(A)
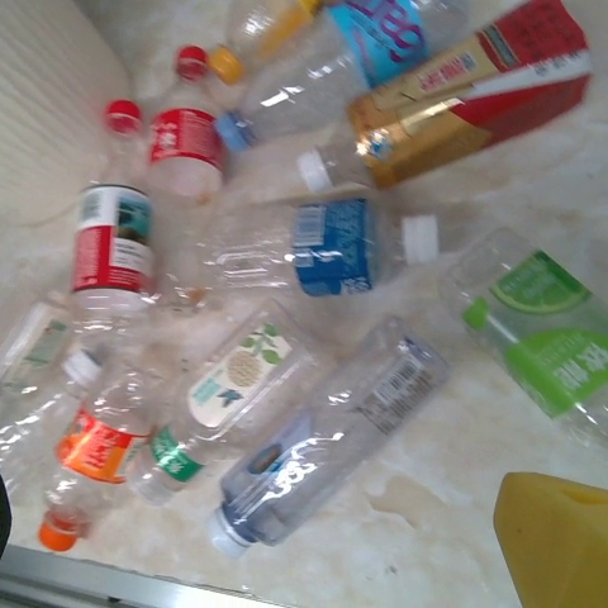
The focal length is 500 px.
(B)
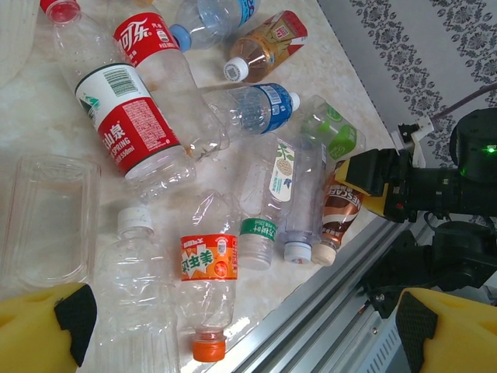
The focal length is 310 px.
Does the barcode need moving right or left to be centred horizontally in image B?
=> Right
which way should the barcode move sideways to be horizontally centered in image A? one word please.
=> Left
